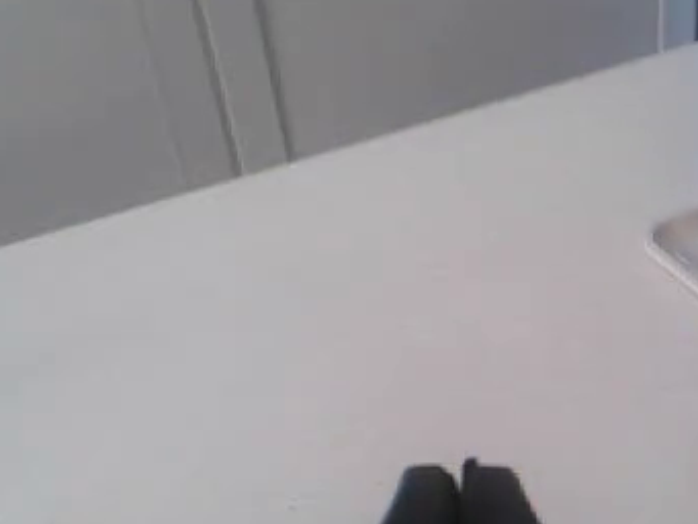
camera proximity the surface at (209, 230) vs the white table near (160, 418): the white table near (160, 418)
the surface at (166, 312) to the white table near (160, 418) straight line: 0.109 m
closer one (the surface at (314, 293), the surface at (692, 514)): the surface at (692, 514)
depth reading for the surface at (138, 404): 0.526 m
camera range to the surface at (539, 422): 0.455 m
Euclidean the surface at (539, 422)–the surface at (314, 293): 0.187 m
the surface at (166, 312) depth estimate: 0.608 m
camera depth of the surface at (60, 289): 0.659 m
